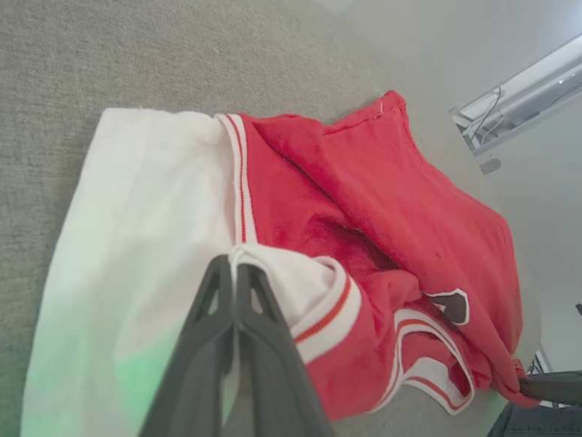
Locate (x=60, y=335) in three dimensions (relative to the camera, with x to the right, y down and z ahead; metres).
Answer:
(-0.064, 0.033, 0.095)

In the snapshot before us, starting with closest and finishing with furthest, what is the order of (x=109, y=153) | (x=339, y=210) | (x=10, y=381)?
(x=10, y=381)
(x=109, y=153)
(x=339, y=210)

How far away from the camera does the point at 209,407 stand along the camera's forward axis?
6.1cm

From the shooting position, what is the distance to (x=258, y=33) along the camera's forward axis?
0.233 m

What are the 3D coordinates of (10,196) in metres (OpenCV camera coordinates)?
(-0.084, -0.006, 0.098)

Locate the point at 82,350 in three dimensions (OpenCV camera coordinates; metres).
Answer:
(-0.058, 0.037, 0.095)

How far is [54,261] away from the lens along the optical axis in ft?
0.328

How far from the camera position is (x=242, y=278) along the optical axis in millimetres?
88

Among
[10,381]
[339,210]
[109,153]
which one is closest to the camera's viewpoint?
[10,381]

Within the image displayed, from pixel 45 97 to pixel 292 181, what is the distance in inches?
4.50

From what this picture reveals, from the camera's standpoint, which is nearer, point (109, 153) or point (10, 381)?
point (10, 381)

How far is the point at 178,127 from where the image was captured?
13.7 cm

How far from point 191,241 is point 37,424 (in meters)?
0.065

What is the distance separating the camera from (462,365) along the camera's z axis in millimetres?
260

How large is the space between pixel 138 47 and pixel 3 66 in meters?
0.058

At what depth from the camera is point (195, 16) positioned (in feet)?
0.624

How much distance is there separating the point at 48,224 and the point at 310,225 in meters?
0.120

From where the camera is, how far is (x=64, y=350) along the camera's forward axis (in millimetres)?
94

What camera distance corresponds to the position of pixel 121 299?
0.102 metres

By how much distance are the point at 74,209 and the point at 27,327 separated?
3.7 cm

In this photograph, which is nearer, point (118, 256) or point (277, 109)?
point (118, 256)

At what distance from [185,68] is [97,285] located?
114 millimetres

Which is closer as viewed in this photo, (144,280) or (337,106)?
(144,280)
